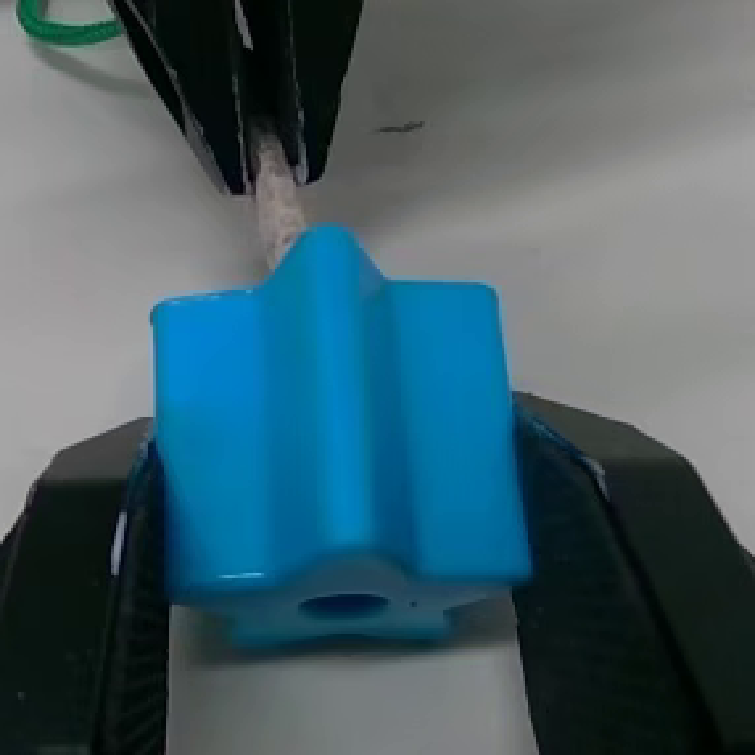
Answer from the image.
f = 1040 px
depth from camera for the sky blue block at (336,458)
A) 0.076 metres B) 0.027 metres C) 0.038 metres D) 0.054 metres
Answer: A
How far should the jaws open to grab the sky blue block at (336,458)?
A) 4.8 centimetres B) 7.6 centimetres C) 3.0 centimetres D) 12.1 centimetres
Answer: C
